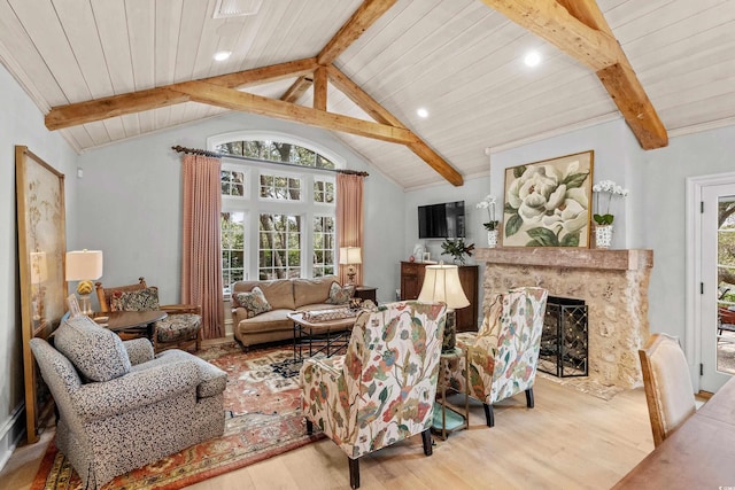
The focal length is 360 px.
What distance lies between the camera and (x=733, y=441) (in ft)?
3.64

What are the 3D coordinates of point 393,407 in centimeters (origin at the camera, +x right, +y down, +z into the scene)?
(16, 98, 217)

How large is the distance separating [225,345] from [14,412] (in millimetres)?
2519

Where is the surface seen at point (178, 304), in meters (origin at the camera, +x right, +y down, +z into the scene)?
(-2.68, 0.85, 5.10)

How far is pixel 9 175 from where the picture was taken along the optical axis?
2.38m

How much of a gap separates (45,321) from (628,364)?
17.2 feet

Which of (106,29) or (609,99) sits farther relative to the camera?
(609,99)

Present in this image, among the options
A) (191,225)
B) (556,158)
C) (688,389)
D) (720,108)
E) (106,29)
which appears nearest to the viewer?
(688,389)

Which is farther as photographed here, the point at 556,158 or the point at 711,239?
the point at 556,158

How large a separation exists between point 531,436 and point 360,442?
4.57 ft

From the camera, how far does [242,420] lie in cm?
285

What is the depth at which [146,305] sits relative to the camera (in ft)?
14.6

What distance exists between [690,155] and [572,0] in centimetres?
205

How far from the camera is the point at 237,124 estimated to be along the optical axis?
18.7 feet

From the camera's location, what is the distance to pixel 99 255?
10.7 ft

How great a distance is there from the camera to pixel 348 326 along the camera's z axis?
4.28 m

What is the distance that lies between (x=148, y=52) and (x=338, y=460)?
10.4 feet

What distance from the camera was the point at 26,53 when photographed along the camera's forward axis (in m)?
2.20

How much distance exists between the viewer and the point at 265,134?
5926mm

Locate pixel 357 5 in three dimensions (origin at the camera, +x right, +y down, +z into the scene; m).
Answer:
(-0.09, -2.33, 3.49)

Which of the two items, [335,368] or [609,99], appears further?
[609,99]

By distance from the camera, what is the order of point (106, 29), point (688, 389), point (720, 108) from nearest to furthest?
point (688, 389) → point (106, 29) → point (720, 108)

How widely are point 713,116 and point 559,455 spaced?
3356 millimetres
